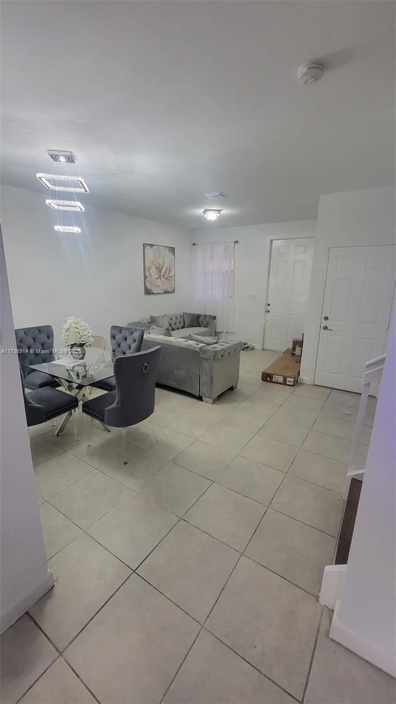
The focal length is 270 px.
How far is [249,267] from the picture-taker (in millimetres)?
5852

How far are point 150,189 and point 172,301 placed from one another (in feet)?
9.61

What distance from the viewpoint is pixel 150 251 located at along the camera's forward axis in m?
5.40

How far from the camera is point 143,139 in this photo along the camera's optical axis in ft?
7.16

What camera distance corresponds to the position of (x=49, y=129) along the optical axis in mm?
2049

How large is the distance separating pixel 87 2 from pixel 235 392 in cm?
348

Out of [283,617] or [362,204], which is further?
[362,204]

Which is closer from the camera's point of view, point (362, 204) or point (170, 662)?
point (170, 662)

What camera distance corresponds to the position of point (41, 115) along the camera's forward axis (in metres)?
1.87

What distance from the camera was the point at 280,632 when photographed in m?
1.20

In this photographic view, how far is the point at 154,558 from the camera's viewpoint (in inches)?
59.6

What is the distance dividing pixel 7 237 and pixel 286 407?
407 cm

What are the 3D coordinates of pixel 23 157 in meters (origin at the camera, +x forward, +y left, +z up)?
(2.56, 1.63, 1.82)

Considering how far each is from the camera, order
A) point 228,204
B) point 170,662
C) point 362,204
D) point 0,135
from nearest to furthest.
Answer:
point 170,662, point 0,135, point 362,204, point 228,204

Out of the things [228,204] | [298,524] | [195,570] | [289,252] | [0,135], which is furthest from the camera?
[289,252]

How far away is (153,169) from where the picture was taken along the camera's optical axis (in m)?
2.80

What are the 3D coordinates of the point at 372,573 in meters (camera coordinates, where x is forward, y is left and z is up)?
(1.03, -0.66, -0.84)

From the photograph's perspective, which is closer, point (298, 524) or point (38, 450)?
point (298, 524)

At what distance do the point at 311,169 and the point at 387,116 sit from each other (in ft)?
3.16

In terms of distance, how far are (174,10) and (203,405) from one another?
3.09 meters

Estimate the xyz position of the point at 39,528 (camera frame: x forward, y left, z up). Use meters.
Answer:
(1.28, 0.74, -0.83)

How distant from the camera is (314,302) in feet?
12.7

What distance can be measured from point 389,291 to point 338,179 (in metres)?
1.46
